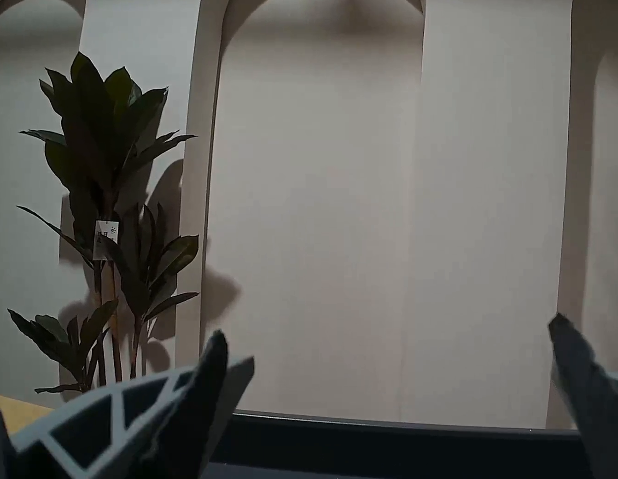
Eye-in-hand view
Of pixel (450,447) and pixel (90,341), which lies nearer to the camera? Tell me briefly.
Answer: The nearer one is pixel (450,447).
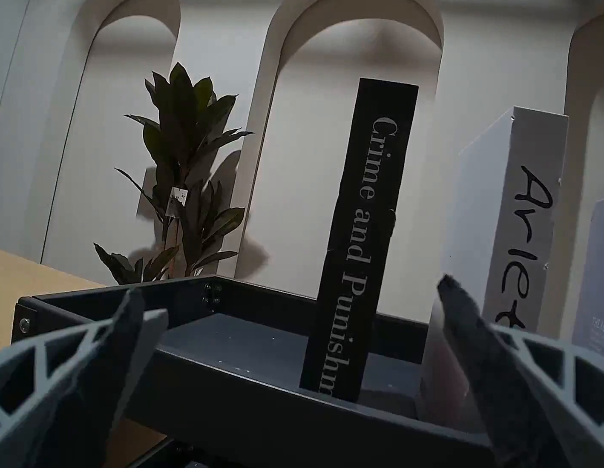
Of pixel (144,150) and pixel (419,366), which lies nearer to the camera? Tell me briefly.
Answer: The nearer one is pixel (419,366).
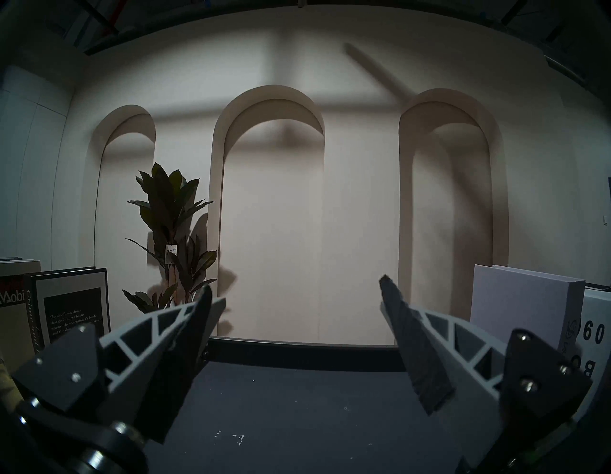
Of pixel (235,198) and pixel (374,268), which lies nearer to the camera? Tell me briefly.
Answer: The nearer one is pixel (374,268).
